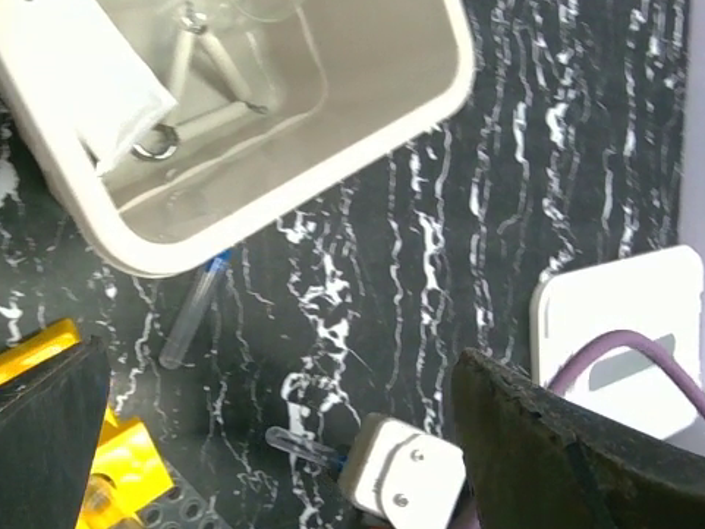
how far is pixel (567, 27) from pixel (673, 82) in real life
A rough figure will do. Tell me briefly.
roughly 197 millimeters
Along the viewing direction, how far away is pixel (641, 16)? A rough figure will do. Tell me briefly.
Maybe 690 millimeters.
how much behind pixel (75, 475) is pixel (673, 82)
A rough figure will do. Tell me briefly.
About 618 millimeters.
